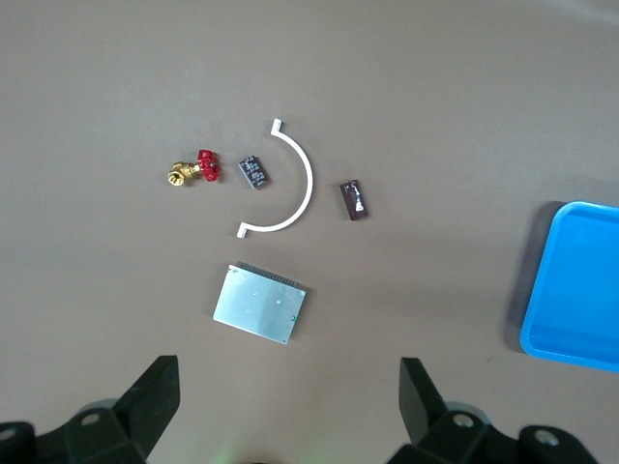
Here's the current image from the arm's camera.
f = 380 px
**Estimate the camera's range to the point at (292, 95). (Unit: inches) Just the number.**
23.4

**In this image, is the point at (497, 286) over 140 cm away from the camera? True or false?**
False

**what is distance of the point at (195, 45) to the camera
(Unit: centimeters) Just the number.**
58.7

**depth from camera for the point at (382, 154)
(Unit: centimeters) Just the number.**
60.4

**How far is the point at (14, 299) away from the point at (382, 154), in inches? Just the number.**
27.1

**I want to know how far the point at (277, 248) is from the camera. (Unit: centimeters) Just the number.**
63.2

